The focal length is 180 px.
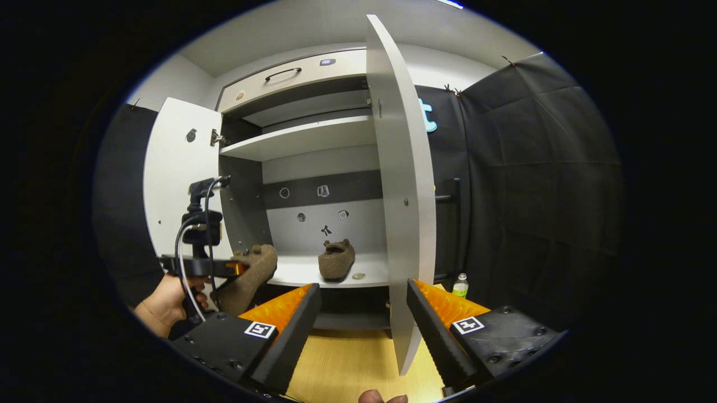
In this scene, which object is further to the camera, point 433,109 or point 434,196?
point 433,109

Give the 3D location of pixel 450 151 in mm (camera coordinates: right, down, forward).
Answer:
(576, -387, 984)

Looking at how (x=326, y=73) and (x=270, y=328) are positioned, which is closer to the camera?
(x=270, y=328)

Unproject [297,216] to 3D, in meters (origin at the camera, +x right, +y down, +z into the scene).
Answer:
(-0.257, 0.049, 0.709)

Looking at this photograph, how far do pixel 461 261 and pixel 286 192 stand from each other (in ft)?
3.999

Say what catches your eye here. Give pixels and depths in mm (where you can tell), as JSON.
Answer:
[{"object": "drawer", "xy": [283, 73]}, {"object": "wooden floor", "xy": [358, 358]}, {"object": "small bottle", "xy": [460, 285], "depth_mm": 556}]

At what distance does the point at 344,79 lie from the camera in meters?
0.361

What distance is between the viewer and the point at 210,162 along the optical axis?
35.7cm

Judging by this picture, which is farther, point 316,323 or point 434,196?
point 316,323

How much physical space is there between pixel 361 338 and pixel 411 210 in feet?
2.065

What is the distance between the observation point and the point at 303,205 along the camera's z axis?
0.704 meters

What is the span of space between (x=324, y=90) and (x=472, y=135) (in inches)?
38.06

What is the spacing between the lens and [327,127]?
1.334 ft

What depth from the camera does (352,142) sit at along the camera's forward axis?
1.961ft

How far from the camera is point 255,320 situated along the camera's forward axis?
0.230ft

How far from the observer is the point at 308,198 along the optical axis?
70.0 centimetres

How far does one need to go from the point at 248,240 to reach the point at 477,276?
1323 millimetres

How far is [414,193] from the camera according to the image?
14.0 centimetres
